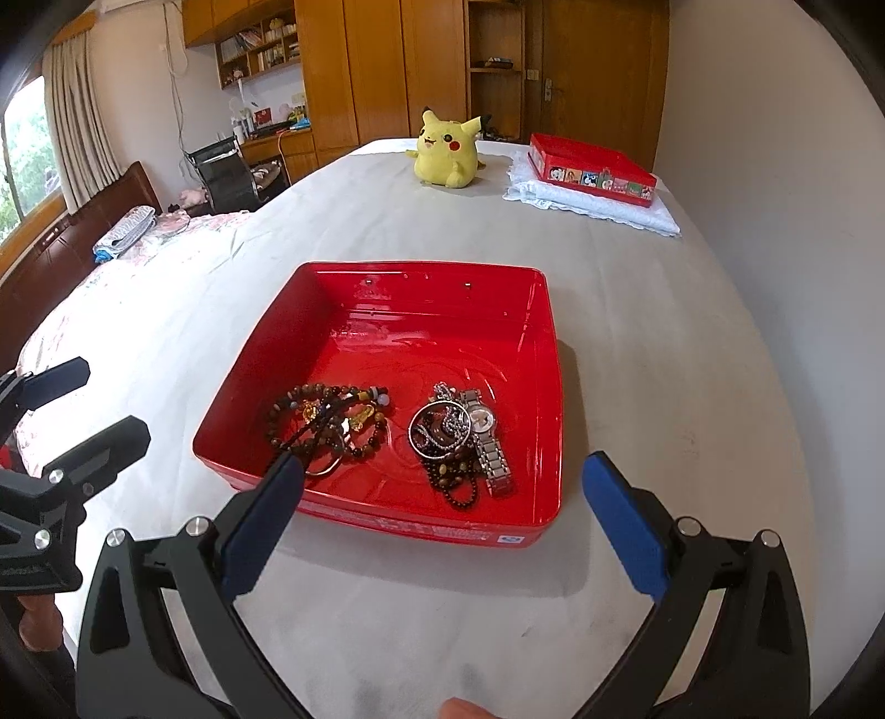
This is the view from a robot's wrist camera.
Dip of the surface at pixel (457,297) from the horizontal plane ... 78°
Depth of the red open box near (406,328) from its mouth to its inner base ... 6.1 cm
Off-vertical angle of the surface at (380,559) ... 90°
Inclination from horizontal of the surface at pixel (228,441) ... 87°
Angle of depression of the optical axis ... 49°
